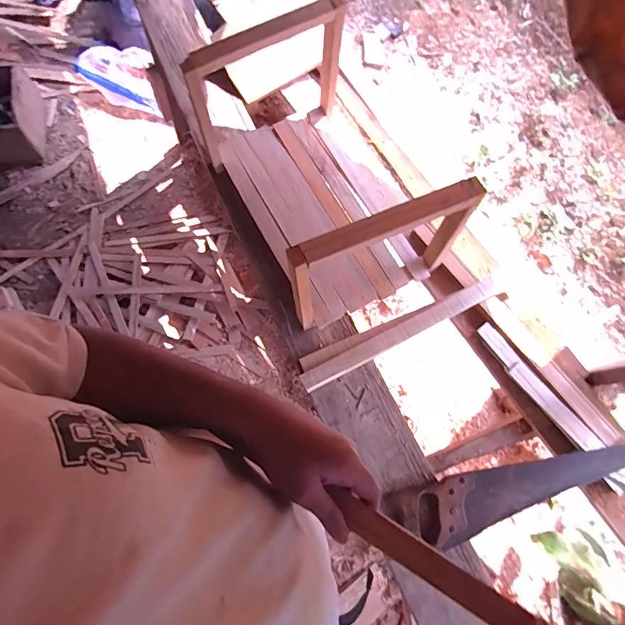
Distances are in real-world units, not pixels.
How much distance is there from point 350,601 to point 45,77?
8.020ft

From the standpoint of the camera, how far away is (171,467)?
0.903 feet

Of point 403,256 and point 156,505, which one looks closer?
point 156,505

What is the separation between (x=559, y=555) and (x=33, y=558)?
1.256 metres

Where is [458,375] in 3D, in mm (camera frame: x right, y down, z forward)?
(478, 205, 1329)

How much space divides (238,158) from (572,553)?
130.6 cm

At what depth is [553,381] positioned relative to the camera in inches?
32.51

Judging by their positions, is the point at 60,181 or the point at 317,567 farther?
the point at 60,181

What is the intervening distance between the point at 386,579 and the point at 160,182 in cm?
167.8

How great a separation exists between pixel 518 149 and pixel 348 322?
79.72 inches

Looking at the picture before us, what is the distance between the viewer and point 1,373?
0.246 metres

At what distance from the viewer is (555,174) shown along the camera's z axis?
2.254 meters

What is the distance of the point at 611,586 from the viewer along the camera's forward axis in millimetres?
1013

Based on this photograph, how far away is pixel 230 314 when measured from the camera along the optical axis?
152.9 cm

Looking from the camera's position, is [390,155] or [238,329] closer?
[390,155]

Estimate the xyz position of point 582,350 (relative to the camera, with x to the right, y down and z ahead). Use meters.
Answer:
(1.419, 0.199, 2.139)

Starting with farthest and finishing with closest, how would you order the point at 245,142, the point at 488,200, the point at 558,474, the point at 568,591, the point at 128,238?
the point at 488,200 → the point at 128,238 → the point at 568,591 → the point at 245,142 → the point at 558,474

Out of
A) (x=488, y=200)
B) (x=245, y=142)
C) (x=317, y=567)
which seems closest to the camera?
(x=317, y=567)

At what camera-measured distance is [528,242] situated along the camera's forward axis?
2292 mm

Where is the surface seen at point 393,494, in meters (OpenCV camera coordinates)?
(0.156, 0.349, 0.779)

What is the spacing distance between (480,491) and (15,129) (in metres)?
2.015

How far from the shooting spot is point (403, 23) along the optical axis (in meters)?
2.361

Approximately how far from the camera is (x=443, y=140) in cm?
236.5
